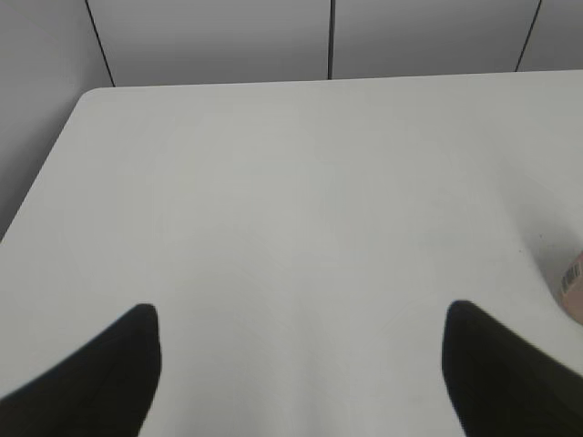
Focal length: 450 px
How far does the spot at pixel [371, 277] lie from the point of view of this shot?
~17.8 inches
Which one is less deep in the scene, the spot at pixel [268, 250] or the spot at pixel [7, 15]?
the spot at pixel [268, 250]
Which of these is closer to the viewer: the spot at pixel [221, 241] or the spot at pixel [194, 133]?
the spot at pixel [221, 241]
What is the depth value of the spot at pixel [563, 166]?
~22.7 inches
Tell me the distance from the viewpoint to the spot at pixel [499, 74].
~29.4 inches
